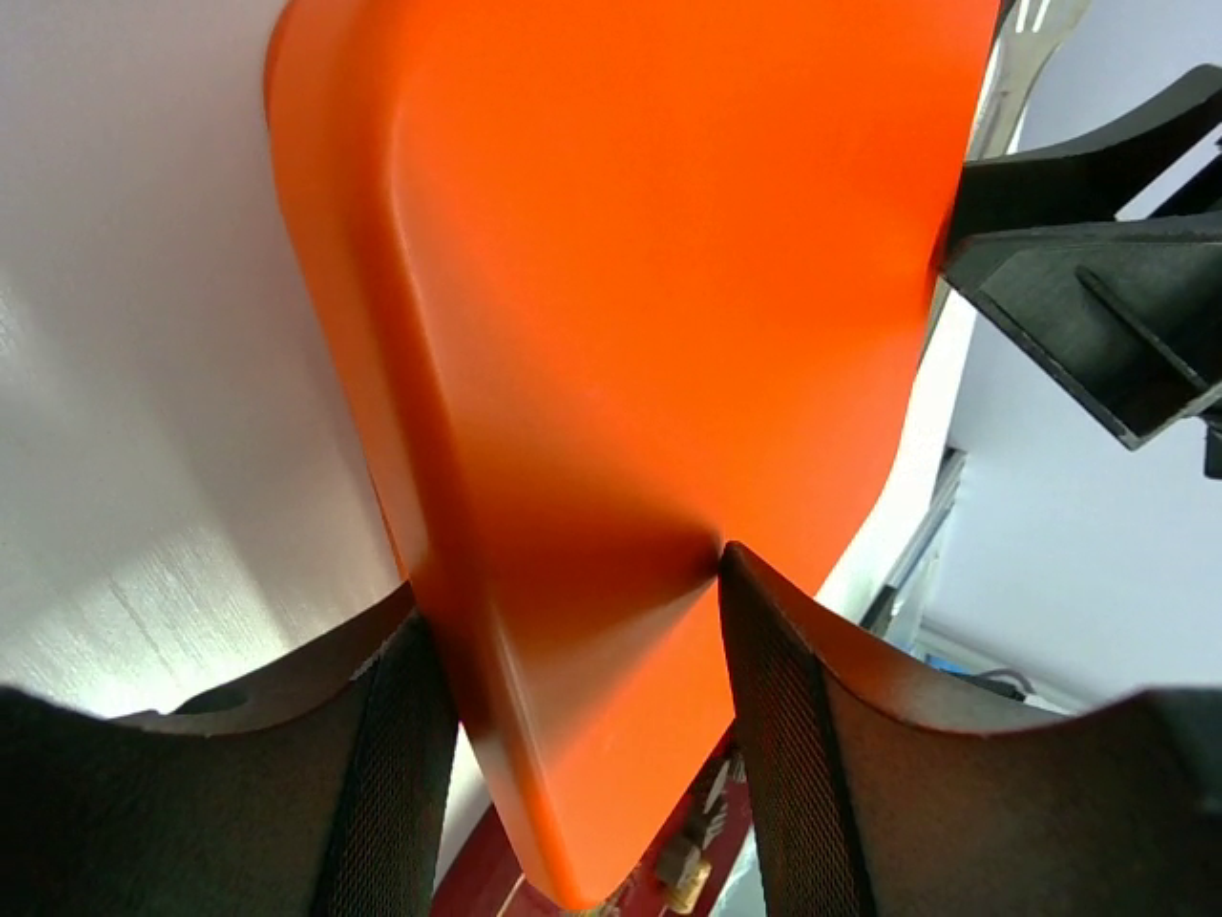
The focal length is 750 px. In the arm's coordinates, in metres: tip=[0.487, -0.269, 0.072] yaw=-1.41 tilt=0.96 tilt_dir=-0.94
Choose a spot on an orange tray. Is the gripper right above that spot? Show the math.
Orange tray: at (617, 243)
Spot straight below the gripper: (595, 554)
Offset right in the image ≈ -0.019 m, after correcting for the viewing angle (in raw pixels, the point is right of the landing spot)
Offset up in the image ≈ 0.066 m
Image right, in the arm's axes = (cos(yaw), sin(yaw)) = (cos(-1.41), sin(-1.41)) = (0.160, -0.987)
Image up, in the arm's axes = (-sin(yaw), cos(yaw)) = (0.987, 0.160)
Move = offset right × image right + offset up × image up = -0.019 × (0.160, -0.987) + 0.066 × (0.987, 0.160) = (0.062, 0.029) m
Target = tip + move = (0.487, -0.269) + (0.062, 0.029) = (0.549, -0.240) m
Length of the move = √(0.062² + 0.029²) = 0.068 m
Lined up (within 0.02 m)? 0.068 ≥ 0.02, so no
